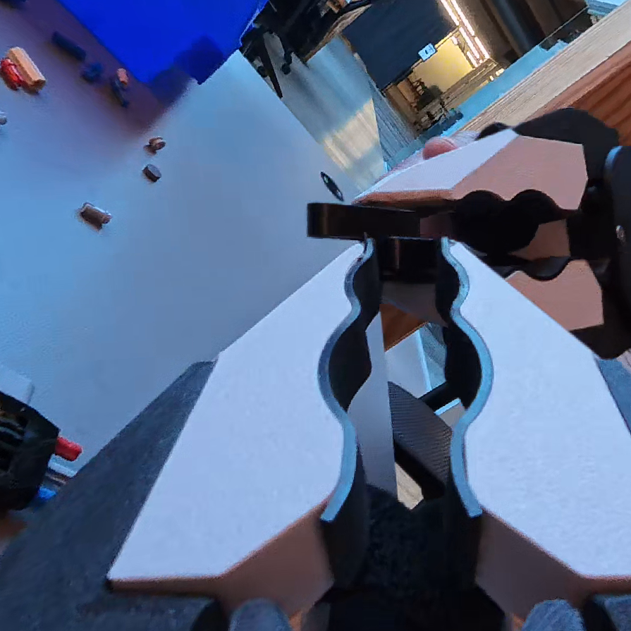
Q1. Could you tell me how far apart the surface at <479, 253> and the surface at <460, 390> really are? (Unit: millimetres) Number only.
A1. 123

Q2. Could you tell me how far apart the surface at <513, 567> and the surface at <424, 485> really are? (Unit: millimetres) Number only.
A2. 429

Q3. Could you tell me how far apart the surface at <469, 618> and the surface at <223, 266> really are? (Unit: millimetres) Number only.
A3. 201

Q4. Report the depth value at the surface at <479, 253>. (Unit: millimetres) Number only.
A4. 215

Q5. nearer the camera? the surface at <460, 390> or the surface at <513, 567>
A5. surface at <513, 567>

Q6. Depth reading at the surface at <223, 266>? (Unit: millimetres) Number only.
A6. 299

